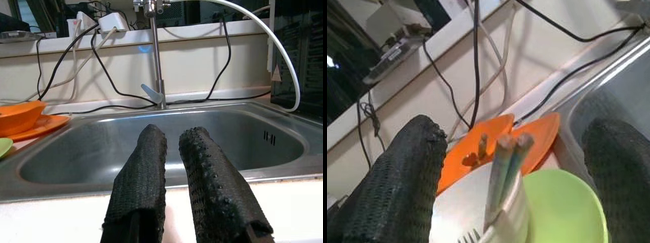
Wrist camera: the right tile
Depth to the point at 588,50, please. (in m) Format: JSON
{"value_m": 0.621}
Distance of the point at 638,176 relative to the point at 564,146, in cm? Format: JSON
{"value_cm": 36.1}
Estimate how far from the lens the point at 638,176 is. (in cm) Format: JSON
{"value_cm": 7.3}
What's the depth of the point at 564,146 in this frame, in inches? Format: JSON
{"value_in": 16.8}
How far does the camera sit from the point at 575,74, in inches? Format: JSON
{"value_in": 24.7}
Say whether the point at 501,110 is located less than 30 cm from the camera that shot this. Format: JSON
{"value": false}
